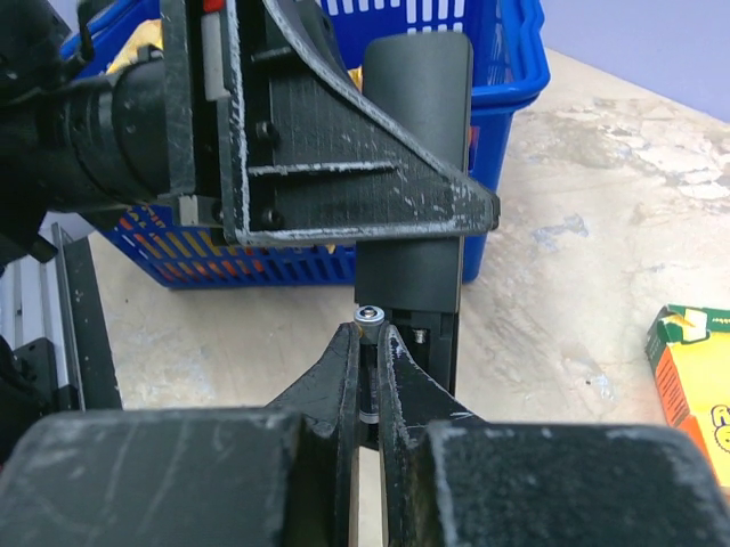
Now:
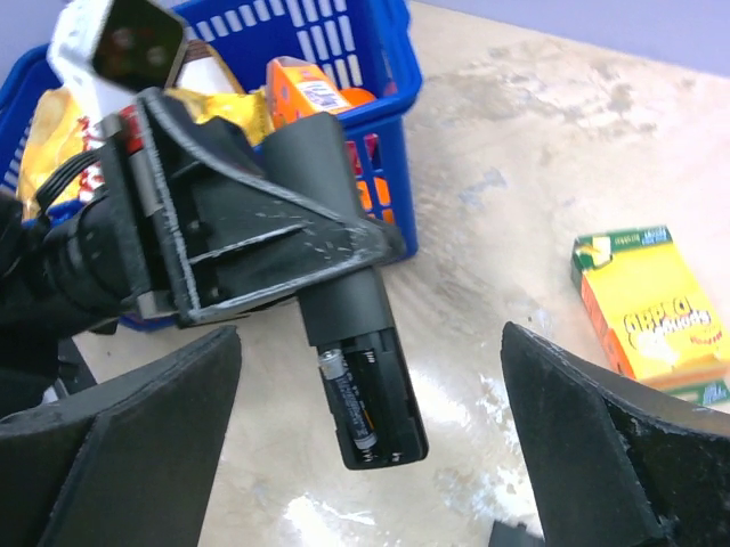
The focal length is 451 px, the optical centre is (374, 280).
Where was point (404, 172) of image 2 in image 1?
[493, 179]
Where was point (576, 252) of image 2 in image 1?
[662, 320]
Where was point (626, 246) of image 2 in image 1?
[725, 328]
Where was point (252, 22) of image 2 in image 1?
[366, 8]
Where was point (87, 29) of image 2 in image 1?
out of view
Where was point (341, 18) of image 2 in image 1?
[456, 25]
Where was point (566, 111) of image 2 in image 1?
[668, 174]
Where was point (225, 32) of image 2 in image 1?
[336, 12]
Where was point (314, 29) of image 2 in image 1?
[425, 29]
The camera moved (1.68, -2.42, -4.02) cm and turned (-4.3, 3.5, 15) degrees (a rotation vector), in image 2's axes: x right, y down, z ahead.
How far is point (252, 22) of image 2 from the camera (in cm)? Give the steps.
Same point in image 1: (366, 8)
Lens distortion: small
Without the rotation = (366, 8) rotated by (4.3, -3.5, -15) degrees = (259, -27)
Parallax in y = -27 - 22 = -49 px
Pixels from centre = -27 - 280 = -307 px
Depth = (focal length * move down - pixels from centre * move ahead) / parallax = (451 * (-2.42) - (-307) * (-4.02)) / (-49) = (-1091.42 - 1234.14) / (-49) = -2325.56 / (-49) = 47.5 cm
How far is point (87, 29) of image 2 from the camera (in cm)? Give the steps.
Same point in image 1: out of view, so can't triangulate
Estimated depth: about 18.8 cm
